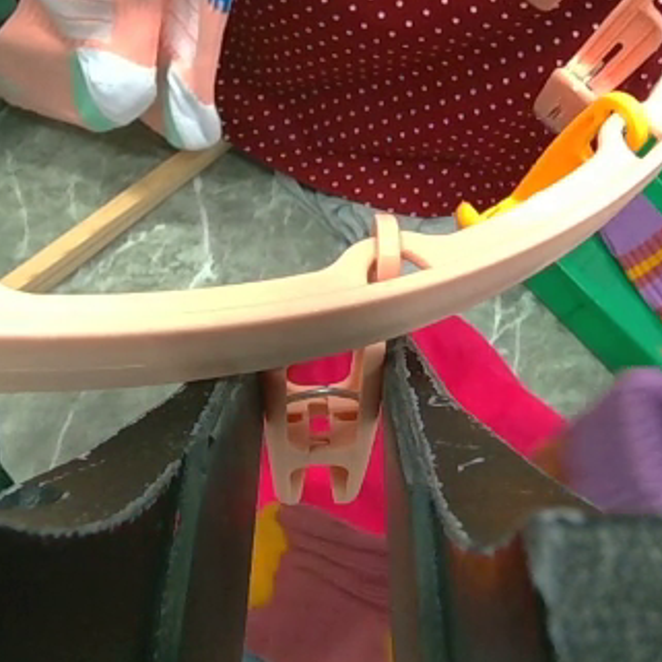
[INFO] claw tip to the pink clip @ x=324, y=423 distance: 13 mm
